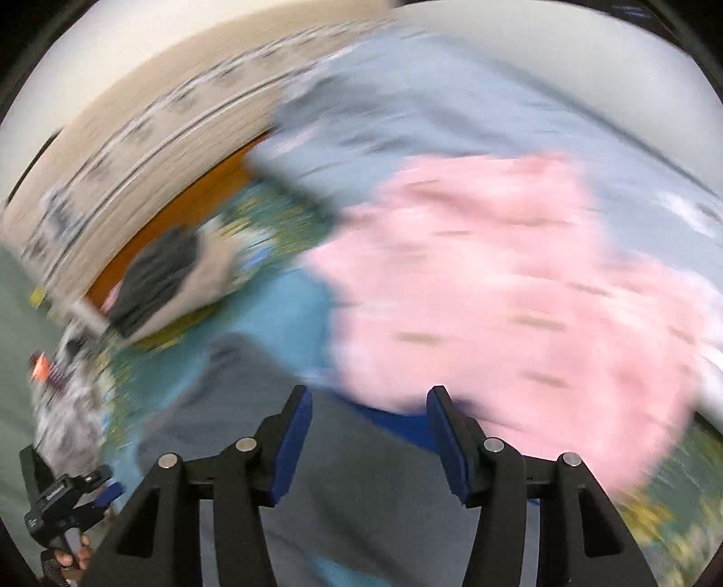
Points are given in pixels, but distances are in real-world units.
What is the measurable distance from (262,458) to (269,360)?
30.3 cm

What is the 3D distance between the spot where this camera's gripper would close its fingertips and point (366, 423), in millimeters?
188

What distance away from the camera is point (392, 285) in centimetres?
32.3

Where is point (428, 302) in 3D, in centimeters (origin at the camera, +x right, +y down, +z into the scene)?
(6.3, -1.4, 28.0)

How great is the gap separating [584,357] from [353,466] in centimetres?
27.1

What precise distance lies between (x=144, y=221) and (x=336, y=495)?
85.1cm

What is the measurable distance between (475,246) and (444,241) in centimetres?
4.1

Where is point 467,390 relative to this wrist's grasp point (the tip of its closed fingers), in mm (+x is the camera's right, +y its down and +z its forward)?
(90, 30, 105)

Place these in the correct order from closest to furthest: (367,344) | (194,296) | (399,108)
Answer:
(367,344) → (194,296) → (399,108)

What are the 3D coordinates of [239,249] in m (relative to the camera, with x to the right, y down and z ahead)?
(-0.262, -0.140, 0.523)

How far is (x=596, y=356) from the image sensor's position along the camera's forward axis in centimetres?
20.0

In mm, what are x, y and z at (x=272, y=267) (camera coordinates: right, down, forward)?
(-189, -99, 532)

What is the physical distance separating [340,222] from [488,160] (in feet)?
1.021

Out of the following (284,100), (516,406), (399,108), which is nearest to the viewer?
(516,406)

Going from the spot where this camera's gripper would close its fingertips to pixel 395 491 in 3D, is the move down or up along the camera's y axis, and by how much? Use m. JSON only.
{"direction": "down", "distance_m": 0.151}

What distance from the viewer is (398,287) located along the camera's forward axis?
1.036ft

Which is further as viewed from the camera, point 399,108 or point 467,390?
point 399,108

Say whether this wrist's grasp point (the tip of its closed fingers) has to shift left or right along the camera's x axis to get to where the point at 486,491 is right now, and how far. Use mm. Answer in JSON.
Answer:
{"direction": "right", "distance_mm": 31}

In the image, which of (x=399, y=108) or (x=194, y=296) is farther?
(x=399, y=108)

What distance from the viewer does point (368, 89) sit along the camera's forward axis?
52.9cm

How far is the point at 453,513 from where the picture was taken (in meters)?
0.220

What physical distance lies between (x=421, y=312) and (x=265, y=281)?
13.94 inches

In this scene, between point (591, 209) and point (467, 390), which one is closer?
point (467, 390)

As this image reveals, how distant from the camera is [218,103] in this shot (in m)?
0.566

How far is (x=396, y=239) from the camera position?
15.86 inches

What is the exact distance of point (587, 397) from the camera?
0.622 feet

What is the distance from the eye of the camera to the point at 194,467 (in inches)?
2.52
